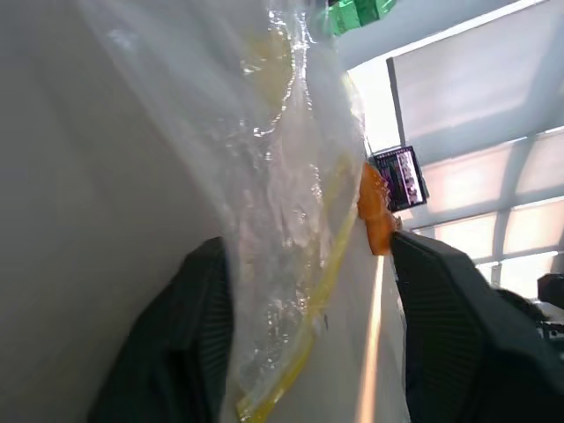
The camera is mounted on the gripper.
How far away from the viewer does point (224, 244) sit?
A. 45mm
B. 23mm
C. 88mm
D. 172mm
C
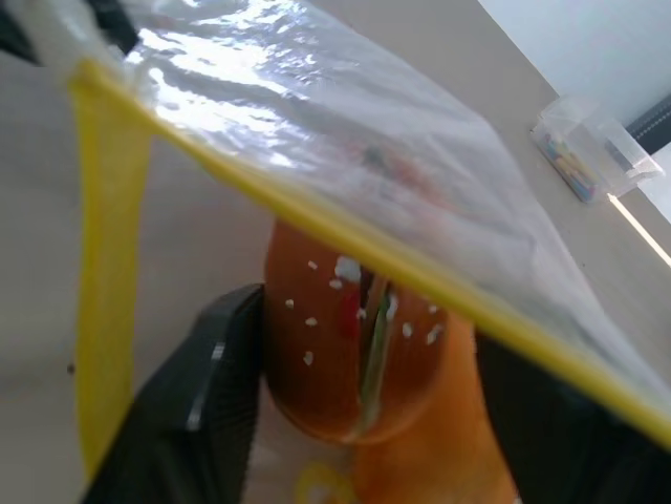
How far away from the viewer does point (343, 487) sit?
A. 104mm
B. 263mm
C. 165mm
A
